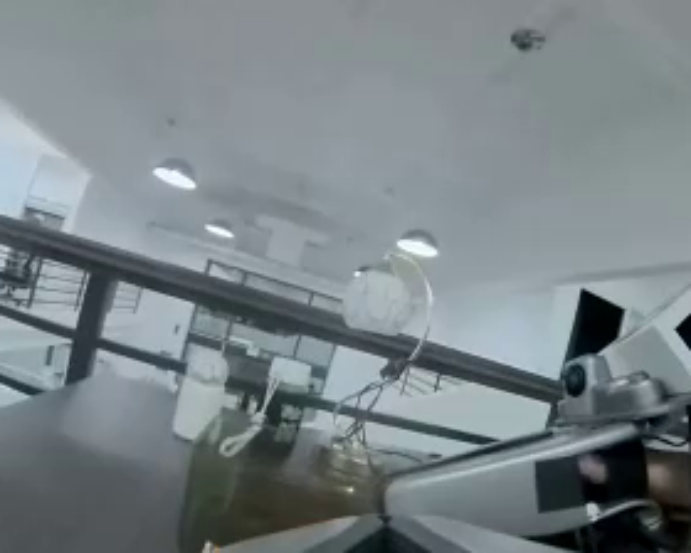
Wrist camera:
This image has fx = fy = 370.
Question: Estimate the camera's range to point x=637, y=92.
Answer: 254 cm.

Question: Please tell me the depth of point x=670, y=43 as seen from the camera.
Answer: 202 cm.

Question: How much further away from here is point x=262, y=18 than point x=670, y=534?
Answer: 301 cm.

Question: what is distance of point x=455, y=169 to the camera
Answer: 420 cm.

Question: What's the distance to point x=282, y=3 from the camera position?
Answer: 293 cm.

